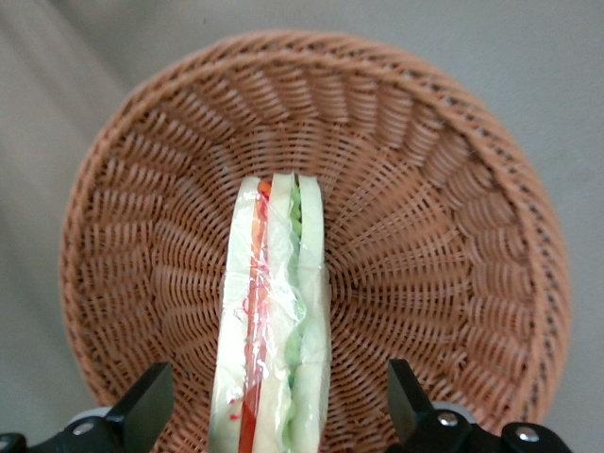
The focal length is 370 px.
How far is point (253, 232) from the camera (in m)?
0.198
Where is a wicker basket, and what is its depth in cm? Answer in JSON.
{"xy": [445, 250], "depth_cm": 23.0}
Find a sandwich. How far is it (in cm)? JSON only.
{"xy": [274, 359], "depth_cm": 15.9}
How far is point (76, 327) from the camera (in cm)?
23.7
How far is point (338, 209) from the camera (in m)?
0.238
